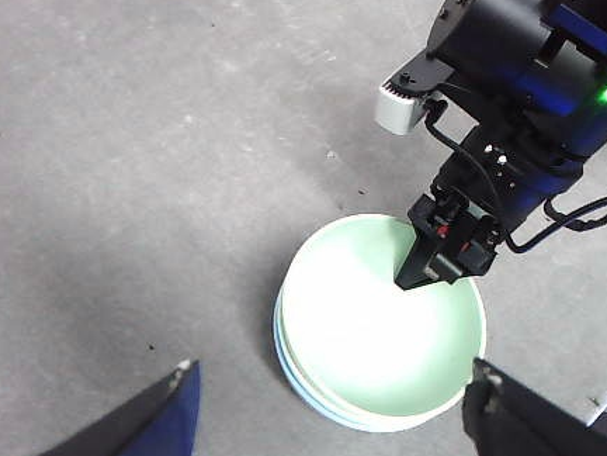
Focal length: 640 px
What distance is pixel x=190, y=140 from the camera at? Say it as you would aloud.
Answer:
five hundred seventy-four millimetres
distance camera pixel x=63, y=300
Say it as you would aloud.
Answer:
four hundred eighty-one millimetres
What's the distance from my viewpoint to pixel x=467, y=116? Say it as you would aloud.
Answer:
six hundred fifteen millimetres
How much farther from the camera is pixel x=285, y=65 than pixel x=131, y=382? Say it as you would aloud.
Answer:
one hundred eighty-three millimetres
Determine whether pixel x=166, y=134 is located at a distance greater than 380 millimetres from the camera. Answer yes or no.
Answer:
yes
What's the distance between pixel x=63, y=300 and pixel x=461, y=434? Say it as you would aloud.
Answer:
three hundred six millimetres
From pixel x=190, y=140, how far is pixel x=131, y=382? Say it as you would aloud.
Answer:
two hundred twenty-four millimetres
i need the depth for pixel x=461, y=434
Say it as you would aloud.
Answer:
four hundred forty-six millimetres
